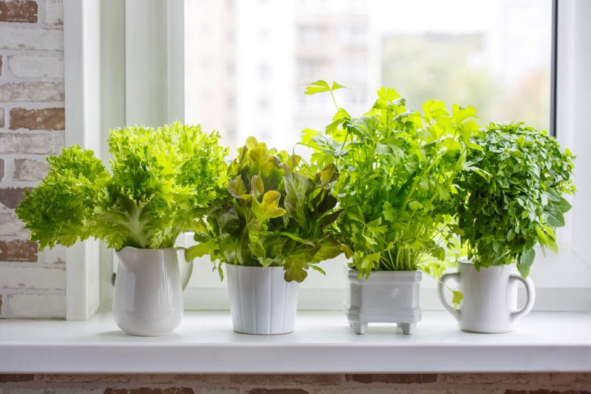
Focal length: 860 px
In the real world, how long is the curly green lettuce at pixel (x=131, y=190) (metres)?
0.261 metres, roughly.

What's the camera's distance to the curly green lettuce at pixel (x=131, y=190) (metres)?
1.043 metres.

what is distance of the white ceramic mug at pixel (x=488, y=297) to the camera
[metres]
Roughly 1.160 metres from the viewpoint.

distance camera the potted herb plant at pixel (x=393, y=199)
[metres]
1.114 metres, roughly.

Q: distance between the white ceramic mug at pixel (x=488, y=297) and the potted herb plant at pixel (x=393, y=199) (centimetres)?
Looks like 19.3 centimetres.

